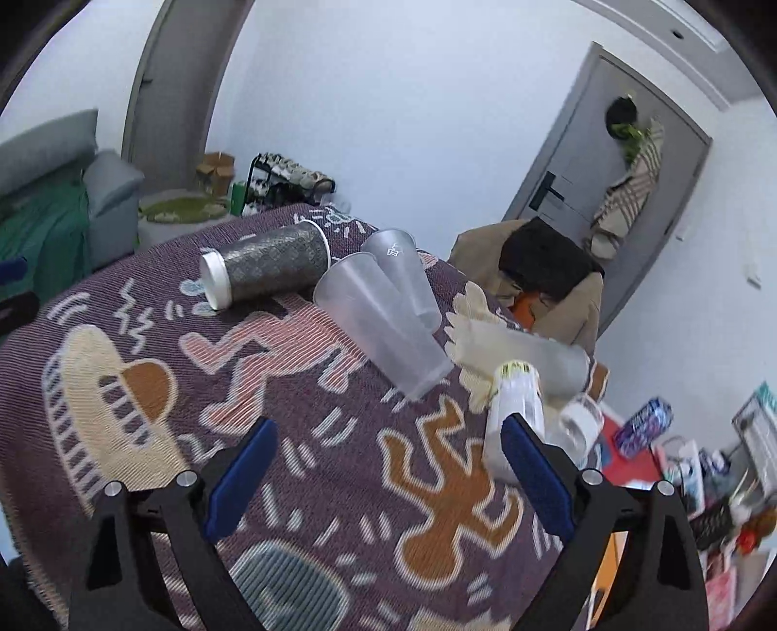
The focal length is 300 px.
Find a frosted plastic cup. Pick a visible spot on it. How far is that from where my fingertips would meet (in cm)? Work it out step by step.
Where the fingertips would meet: at (390, 415), depth ≈ 12.9 cm
Frosted plastic cup: at (354, 290), depth ≈ 31.1 cm
Ahead = object depth − fingertip depth = 31.1 − 12.9 = 18.2 cm
Right of the fingertips ≈ -3.6 cm
Down from the fingertips ≈ -8.1 cm
Straight-line distance = √(ahead² + right² + down²) = √(18.2² + (-3.6)² + (-8.1)²) = 20.2 cm
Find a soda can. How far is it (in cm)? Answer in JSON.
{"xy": [624, 441], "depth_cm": 36.1}
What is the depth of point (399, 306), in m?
0.32
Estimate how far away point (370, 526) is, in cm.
19.0
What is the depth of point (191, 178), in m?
1.99
